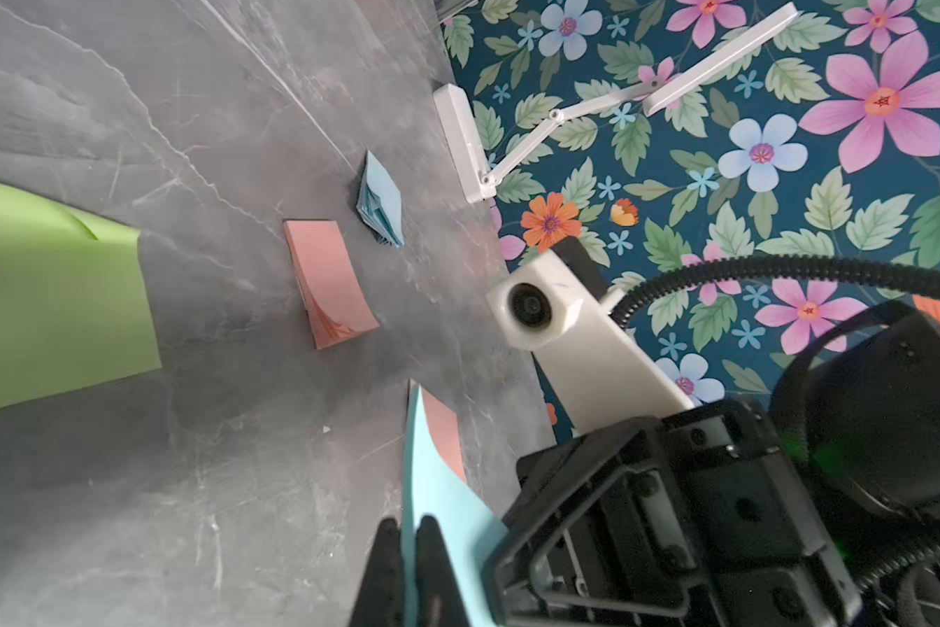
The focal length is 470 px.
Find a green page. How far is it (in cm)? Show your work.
Position in the image: (27, 313)
Edges: (2, 185), (43, 395)
Apparent size = √((43 − 2)² + (395 − 185)²) = 214 px
Real size ≈ 7.1 cm
Distance = focal length × real size / apparent size = 470 × 7.1 / 214 = 15.6 cm
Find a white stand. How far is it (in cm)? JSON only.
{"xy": [479, 178], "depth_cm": 59.9}
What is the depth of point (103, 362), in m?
0.18
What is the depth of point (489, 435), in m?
0.48
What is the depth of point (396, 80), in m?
0.51
